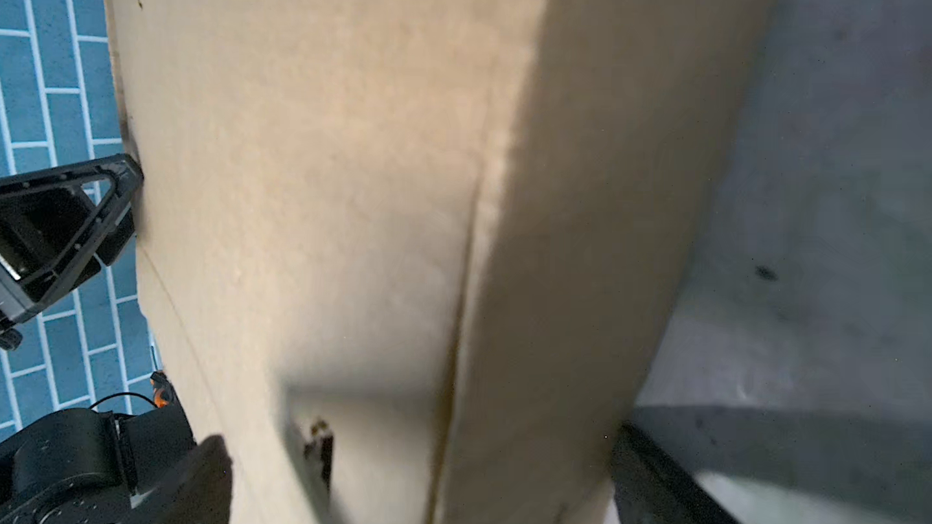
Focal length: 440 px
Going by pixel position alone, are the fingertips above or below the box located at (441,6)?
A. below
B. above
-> A.
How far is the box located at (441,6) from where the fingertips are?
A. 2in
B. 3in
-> B.
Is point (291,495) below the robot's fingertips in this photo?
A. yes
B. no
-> A.
